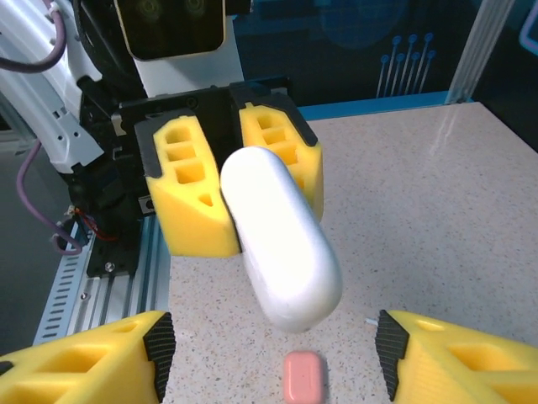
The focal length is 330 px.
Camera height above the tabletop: 41.5cm
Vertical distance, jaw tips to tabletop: 32.4cm
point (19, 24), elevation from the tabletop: 33.0cm
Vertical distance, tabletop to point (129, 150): 31.7cm
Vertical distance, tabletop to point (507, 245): 0.0cm
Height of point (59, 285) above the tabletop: 0.0cm
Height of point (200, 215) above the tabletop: 33.4cm
